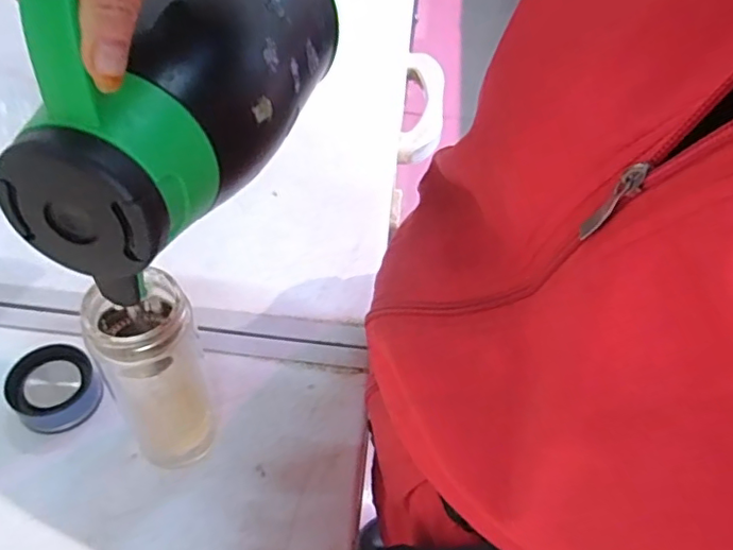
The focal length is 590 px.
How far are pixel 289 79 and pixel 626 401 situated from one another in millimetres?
277

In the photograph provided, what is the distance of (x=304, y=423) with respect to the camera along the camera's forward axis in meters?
0.503

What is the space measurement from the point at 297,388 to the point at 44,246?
27.7 centimetres

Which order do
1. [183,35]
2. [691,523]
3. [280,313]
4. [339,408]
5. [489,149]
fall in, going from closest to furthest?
[691,523] < [489,149] < [183,35] < [339,408] < [280,313]

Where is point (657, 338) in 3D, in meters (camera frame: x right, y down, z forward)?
(0.082, 0.018, 0.166)

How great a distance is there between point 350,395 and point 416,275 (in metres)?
0.234

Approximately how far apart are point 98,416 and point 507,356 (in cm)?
38.1

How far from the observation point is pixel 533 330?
0.742 ft

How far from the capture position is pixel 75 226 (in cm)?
27.7

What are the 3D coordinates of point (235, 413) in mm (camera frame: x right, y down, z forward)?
(-112, 119, 506)

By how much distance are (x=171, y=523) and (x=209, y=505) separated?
30 mm

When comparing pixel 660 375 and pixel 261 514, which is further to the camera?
pixel 261 514

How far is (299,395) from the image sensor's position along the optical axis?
0.518 metres

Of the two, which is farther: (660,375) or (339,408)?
(339,408)

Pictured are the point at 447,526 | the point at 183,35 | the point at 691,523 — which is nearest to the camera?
the point at 691,523

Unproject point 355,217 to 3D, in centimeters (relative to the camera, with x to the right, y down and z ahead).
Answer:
(-1.2, -6.3, 64.8)

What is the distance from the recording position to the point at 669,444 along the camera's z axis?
167 mm

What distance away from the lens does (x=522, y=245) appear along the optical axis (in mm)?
235

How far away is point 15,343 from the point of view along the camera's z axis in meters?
0.527

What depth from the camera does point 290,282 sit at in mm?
591

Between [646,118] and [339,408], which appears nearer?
[646,118]

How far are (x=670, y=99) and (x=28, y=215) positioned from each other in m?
0.268

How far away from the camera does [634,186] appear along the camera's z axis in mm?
164
